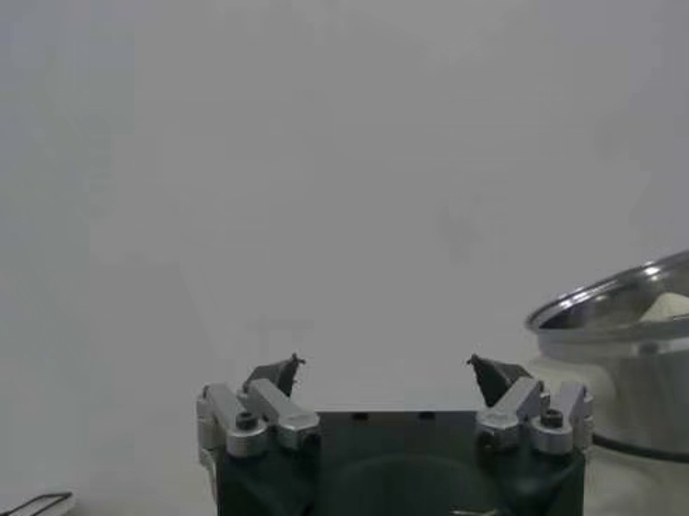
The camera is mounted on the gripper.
Find the real distance, not the image one, between the spot at pixel (498, 133) and the spot at pixel (83, 117). Measure in millimeters. Answer in JSON.
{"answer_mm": 547}
What's the distance from my viewpoint to the spot at pixel (522, 230)? Measure in millimeters. Answer in JSON.
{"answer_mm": 608}
I'd like the distance from the camera to the spot at pixel (319, 337). Measure in millimeters. Answer in JSON.
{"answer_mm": 608}
How far into the scene is the spot at pixel (146, 21), counting from the camera? Measure in millimeters. Answer in JSON.
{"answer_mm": 610}
